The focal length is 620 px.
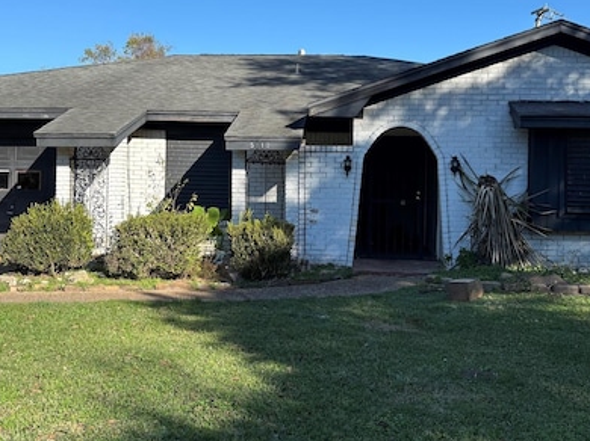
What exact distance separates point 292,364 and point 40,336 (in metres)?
2.77

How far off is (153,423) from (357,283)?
6.01m

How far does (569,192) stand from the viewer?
35.1 ft

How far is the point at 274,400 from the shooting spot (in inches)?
185

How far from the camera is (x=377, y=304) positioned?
26.9ft

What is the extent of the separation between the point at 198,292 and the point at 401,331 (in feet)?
11.8

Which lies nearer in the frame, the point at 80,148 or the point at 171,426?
the point at 171,426

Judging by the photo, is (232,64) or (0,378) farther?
(232,64)

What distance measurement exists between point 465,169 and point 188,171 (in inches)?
211

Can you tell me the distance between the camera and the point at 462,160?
10975 mm

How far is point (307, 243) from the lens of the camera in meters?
11.2

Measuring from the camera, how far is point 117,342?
6.34 meters

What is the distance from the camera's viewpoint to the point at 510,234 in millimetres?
10466

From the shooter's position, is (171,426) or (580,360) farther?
(580,360)

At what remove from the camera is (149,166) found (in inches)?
489

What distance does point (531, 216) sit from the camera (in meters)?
10.7

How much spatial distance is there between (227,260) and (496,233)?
183 inches

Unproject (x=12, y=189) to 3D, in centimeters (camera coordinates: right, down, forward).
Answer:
(-591, -66, 1314)

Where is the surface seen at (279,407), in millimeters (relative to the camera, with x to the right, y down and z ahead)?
(-114, 1335, 4572)

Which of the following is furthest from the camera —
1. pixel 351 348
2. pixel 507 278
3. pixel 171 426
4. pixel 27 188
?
pixel 27 188

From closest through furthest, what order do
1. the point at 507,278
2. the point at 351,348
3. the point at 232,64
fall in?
the point at 351,348 → the point at 507,278 → the point at 232,64

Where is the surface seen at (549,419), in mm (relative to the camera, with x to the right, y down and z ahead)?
(1745, 1357, 4348)

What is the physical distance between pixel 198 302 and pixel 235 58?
10135mm
